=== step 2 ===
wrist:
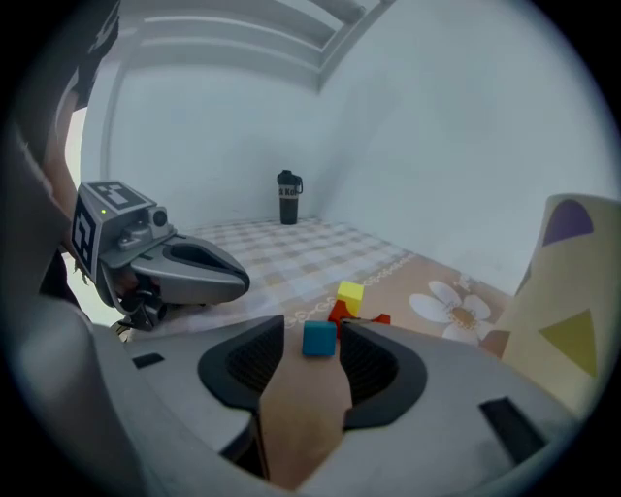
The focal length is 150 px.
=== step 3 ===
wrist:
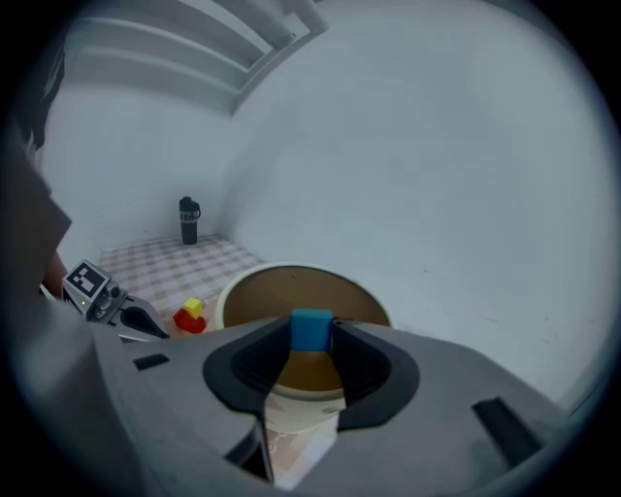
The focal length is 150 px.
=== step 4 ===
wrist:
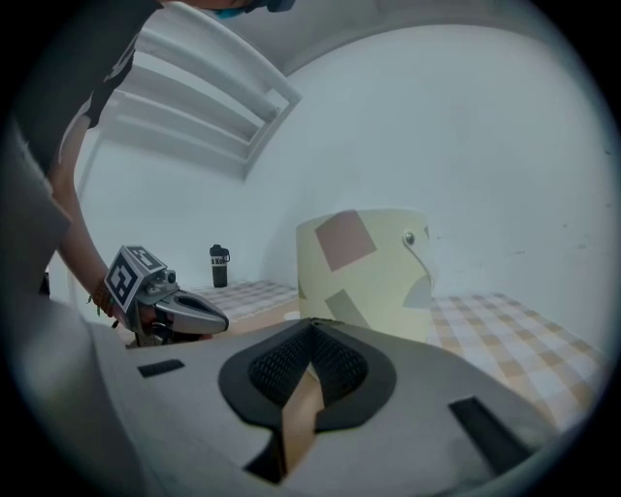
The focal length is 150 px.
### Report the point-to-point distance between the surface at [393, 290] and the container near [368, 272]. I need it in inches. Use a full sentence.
The actual distance between the surface at [393, 290] and the container near [368, 272] is close to 1.3 inches.

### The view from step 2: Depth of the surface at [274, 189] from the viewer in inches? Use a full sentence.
The surface at [274, 189] has a depth from the camera of 26.0 inches.

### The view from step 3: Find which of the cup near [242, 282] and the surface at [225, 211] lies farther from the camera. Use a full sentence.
Of the cup near [242, 282] and the surface at [225, 211], the one farther from the camera is the surface at [225, 211].

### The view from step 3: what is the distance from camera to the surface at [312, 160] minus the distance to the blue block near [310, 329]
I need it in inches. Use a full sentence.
The surface at [312, 160] sits deeper in the scene than the blue block near [310, 329], by 12.9 inches.

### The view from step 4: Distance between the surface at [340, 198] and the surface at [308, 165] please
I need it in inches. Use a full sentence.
Measured in 3D, the distance from the surface at [340, 198] to the surface at [308, 165] is 10.1 inches.

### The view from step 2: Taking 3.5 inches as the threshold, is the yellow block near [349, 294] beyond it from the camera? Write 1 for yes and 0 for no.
1

